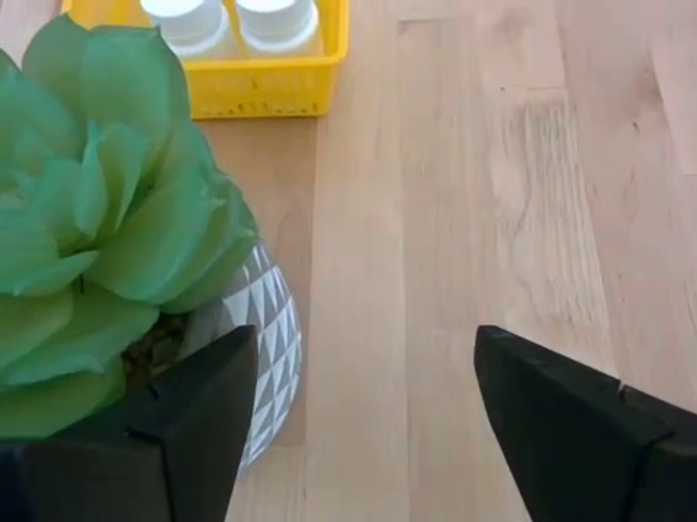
Horizontal direction the bottle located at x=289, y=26 must be moved in the image to align with the gripper: right.
Best lateral move for the gripper to clear the bright yellow shallow plastic basket located at x=240, y=87: right.
